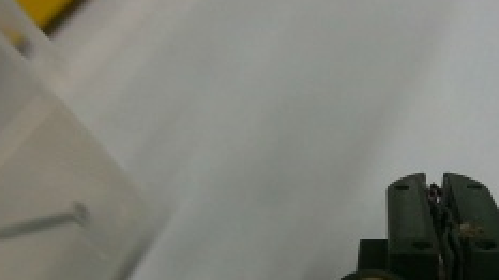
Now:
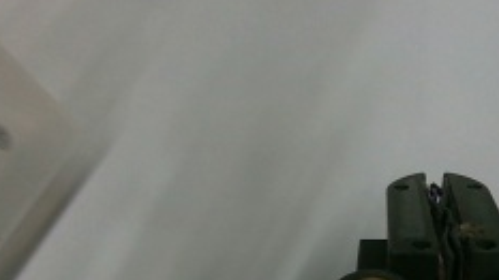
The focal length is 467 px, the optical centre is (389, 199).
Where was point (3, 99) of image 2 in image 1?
[81, 176]
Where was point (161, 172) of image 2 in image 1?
[227, 244]
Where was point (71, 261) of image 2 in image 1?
out of view
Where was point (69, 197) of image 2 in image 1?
[142, 270]
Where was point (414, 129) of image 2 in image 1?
hidden
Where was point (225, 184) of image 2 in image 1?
[288, 256]
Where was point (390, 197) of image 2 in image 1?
on the gripper
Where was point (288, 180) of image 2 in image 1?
[347, 250]
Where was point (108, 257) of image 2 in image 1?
out of view
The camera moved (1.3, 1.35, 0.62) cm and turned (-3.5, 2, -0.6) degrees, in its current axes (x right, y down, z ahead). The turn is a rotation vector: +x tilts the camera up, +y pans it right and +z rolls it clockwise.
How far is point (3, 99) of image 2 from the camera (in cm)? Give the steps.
In image 1: (81, 176)
Lens distortion: too large to triangulate
Depth by eye ≈ 14.8 cm
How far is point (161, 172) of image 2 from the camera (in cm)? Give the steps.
In image 1: (227, 244)
Lens distortion: small
With the camera's turn undone = (227, 244) rotated by (3.5, -2, 0.6) degrees = (209, 214)
Parallax in x = 209 − 161 = 48 px
Pixels from centre = 209 − 389 = -180 px
Depth = (focal length × move right − pixels from centre × move ahead) / parallax = (467 × 1.3 − (-180) × 0.62) / 48 = (607.1 − (-111.6)) / 48 = 718.7 / 48 = 15.0 cm
